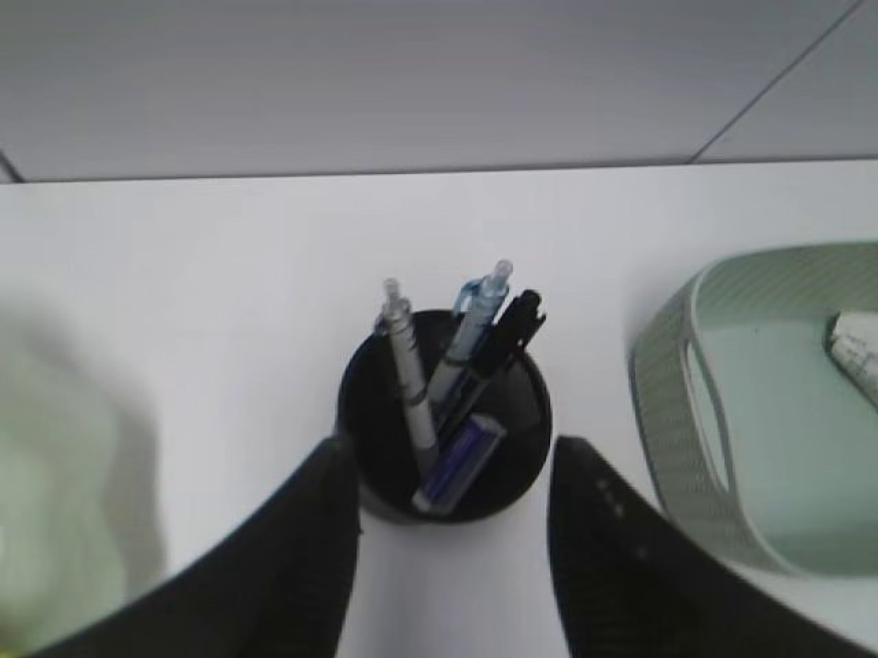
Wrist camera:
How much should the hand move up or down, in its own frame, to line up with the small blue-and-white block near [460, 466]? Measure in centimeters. Down 7 cm.
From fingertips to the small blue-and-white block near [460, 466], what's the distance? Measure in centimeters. 13 cm.
